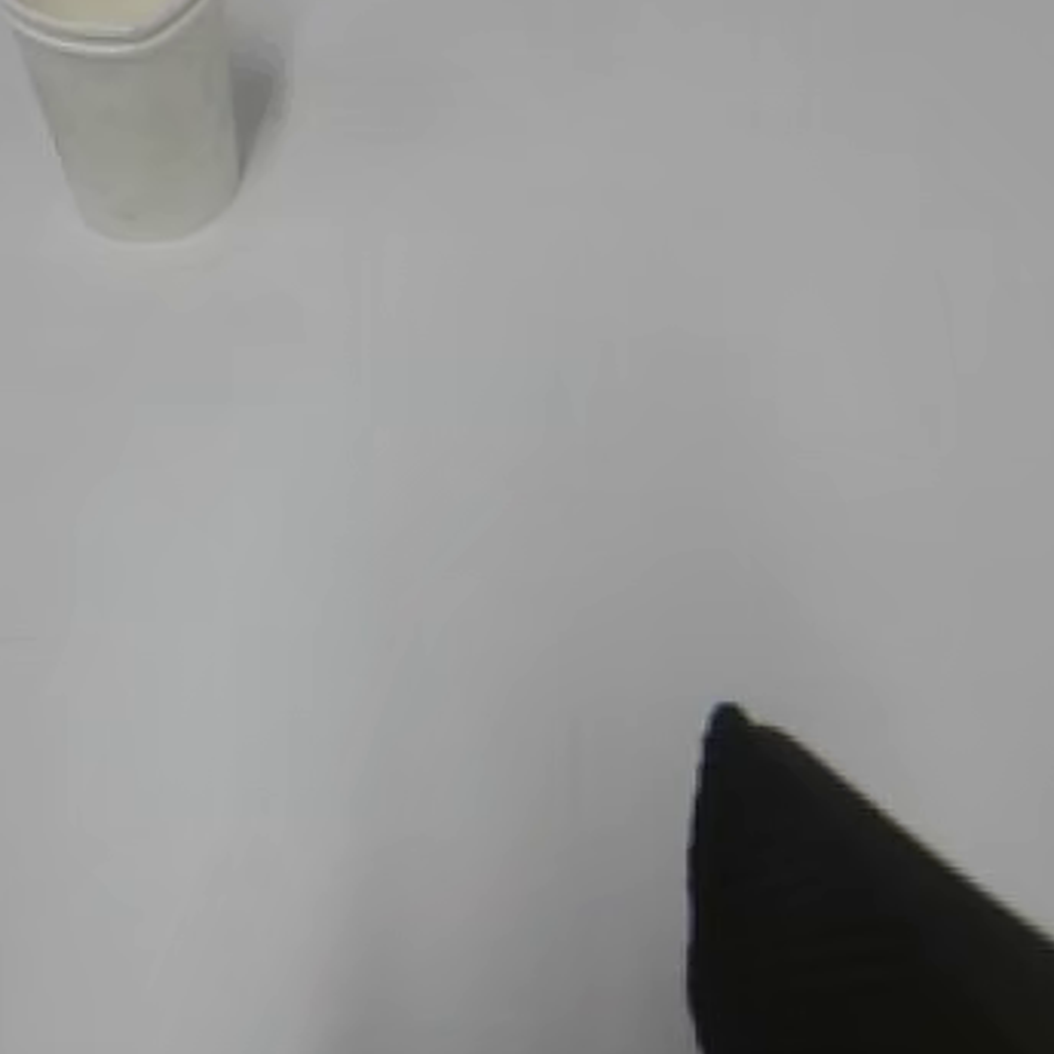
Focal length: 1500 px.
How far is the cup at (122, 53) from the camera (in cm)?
41.7
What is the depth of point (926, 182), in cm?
46.1
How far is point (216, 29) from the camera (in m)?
0.42
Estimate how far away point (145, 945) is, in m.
0.34
